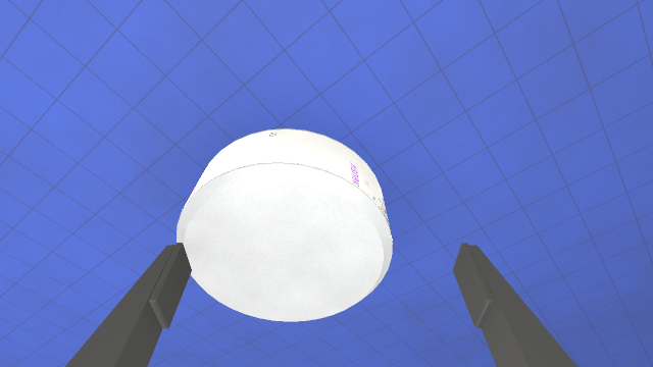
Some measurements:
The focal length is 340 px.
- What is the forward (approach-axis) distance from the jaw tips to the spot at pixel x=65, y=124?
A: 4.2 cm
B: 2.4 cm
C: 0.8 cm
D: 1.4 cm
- A: 4.2 cm
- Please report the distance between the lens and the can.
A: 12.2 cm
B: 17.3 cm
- A: 12.2 cm
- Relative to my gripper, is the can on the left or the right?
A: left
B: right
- A: left
